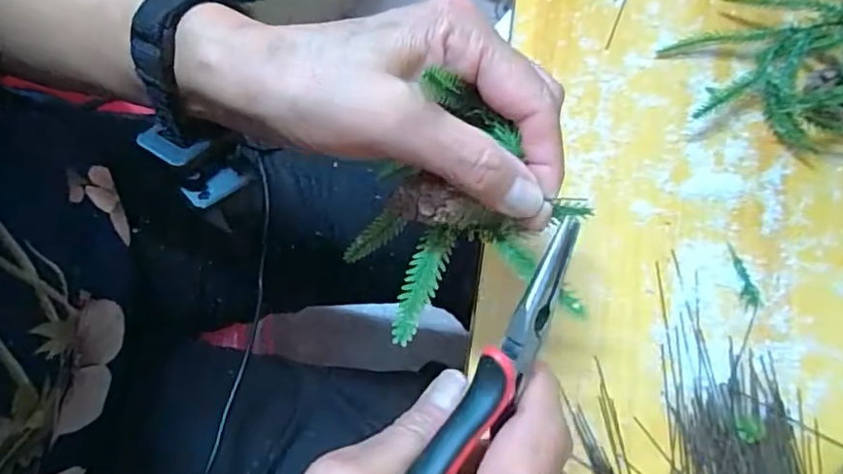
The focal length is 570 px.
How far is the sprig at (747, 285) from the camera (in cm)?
31.6
